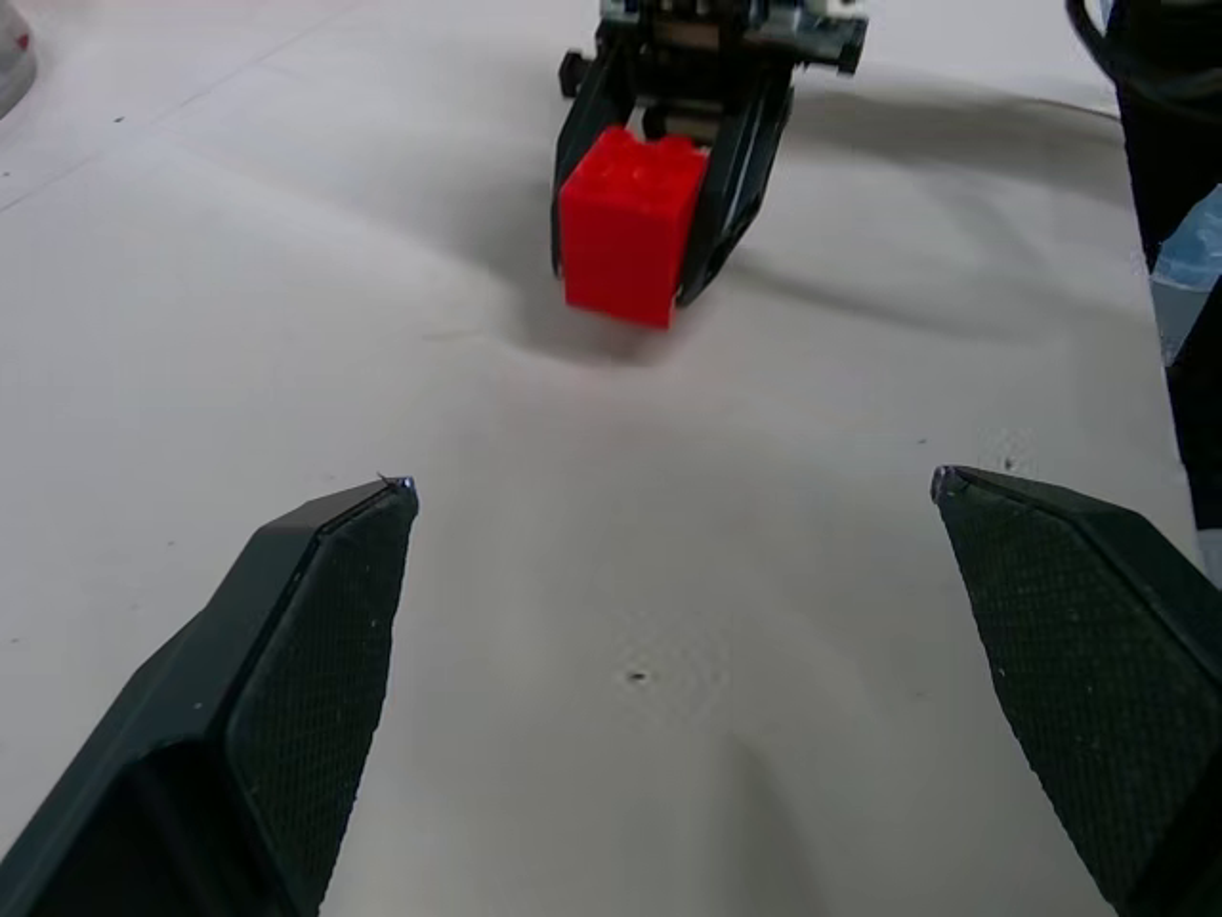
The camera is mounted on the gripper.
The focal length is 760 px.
In this image, is the red cube at (625, 224) narrower than 0.5 in?
Answer: nope
What's the range from the camera to the red cube at (625, 224), in inches? Leave out the unit.
Answer: 7.2
Tell me how long the red cube at (625, 224) is, end to end. Give it in inches. Leave out the unit.
Answer: 1.8
